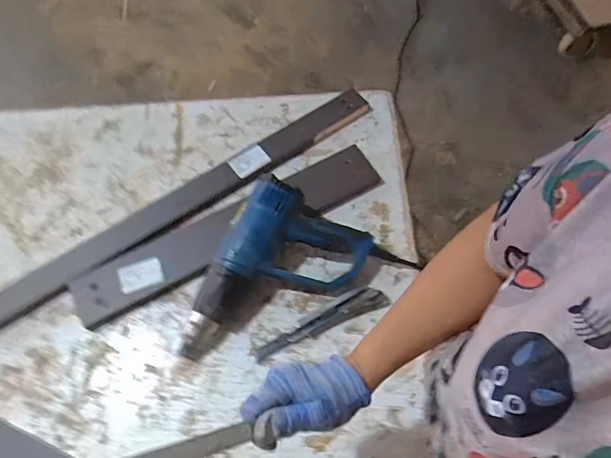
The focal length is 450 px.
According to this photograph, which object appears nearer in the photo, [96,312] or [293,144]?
[96,312]

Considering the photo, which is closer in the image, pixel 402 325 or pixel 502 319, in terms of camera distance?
pixel 502 319

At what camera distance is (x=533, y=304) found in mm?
267

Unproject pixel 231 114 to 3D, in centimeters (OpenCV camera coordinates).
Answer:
(-13.5, -20.8, 84.5)

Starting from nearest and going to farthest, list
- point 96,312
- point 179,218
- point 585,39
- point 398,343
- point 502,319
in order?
1. point 502,319
2. point 398,343
3. point 96,312
4. point 179,218
5. point 585,39

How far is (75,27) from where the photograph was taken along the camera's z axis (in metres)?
1.97

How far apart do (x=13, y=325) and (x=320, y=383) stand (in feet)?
1.73

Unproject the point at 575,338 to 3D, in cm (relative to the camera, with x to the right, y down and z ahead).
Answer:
(14.4, 5.9, 23.5)

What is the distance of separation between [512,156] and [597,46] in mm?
698

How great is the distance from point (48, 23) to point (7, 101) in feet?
1.41

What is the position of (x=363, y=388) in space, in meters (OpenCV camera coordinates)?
(0.052, 0.144, 0.398)

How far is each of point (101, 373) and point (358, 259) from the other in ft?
1.31

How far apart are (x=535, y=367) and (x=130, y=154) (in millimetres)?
742

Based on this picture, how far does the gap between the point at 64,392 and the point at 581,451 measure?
0.64 metres

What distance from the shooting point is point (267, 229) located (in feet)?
2.11

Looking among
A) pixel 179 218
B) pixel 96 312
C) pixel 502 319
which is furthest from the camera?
pixel 179 218

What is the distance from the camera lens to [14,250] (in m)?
0.74

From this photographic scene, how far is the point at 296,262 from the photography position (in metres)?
0.71

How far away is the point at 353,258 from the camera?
67.1 centimetres

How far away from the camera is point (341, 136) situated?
80.2cm

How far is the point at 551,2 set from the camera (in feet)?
4.46

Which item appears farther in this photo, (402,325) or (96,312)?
(96,312)

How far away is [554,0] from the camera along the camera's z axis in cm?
135.1
